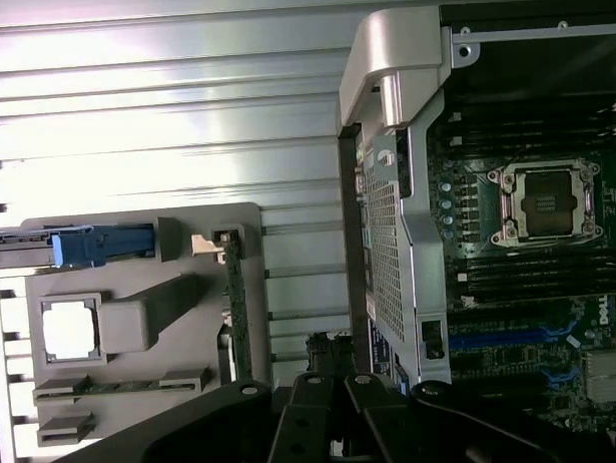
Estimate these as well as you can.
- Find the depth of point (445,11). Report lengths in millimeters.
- 196 millimeters
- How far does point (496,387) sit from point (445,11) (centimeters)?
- 31.3 centimeters
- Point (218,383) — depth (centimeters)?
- 36.2 centimeters
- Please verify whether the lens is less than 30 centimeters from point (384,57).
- yep
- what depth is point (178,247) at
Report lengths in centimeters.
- 35.8 centimeters
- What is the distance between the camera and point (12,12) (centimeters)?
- 36.1 centimeters
